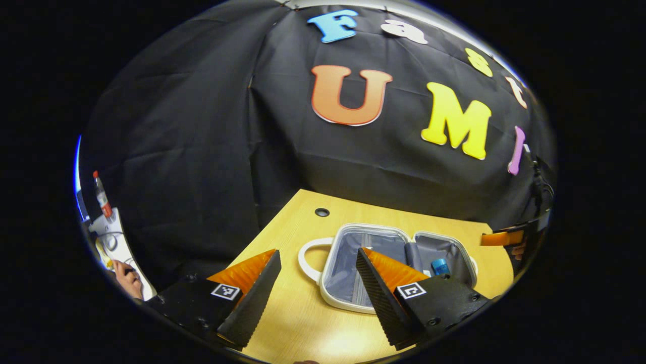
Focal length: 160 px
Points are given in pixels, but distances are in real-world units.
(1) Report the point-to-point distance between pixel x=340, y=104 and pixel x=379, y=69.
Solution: The segment joining pixel x=340, y=104 and pixel x=379, y=69 has a length of 9.2 inches.
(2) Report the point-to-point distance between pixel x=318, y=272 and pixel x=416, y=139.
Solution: The segment joining pixel x=318, y=272 and pixel x=416, y=139 has a length of 21.9 inches.
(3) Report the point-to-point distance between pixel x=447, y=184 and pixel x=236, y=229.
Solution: The segment joining pixel x=447, y=184 and pixel x=236, y=229 has a length of 37.5 inches.
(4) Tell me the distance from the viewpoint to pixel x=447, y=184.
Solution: From the lens, pixel x=447, y=184 is about 20.3 inches away.
